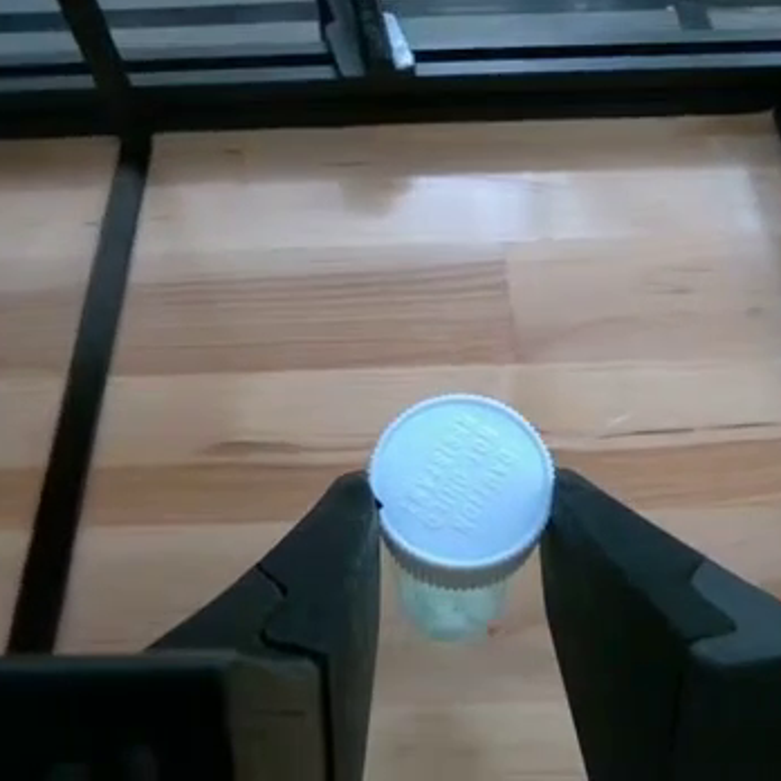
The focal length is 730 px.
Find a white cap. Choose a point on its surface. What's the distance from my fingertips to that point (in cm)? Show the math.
Where the fingertips would meet: at (465, 500), depth ≈ 10.9 cm
White cap: at (461, 465), depth ≈ 10.2 cm
Ahead = object depth - fingertip depth = 10.2 - 10.9 = -0.7 cm
Right of the fingertips ≈ -0.1 cm
Down from the fingertips ≈ -0.6 cm
Distance = √(ahead² + right² + down²) = √((-0.7)² + (-0.1)² + (-0.6)²) = 0.9 cm
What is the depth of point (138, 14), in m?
0.29
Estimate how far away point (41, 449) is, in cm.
19.7
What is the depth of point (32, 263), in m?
0.23
